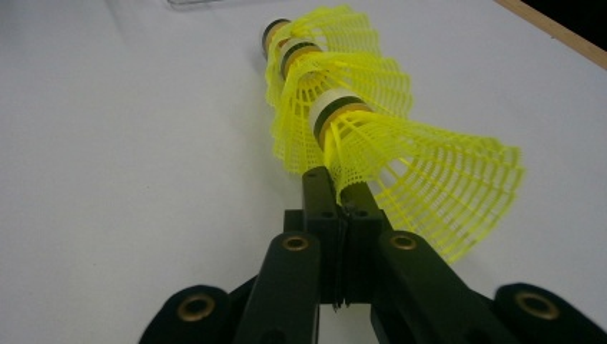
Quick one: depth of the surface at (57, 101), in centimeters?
That's 16.5 cm.
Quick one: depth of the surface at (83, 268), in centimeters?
That's 11.9 cm.
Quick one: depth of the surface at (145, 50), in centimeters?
That's 19.8 cm.
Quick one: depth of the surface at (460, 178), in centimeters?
That's 10.6 cm.
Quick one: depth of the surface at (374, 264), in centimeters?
That's 7.5 cm.
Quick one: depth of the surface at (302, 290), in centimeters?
That's 5.6 cm.
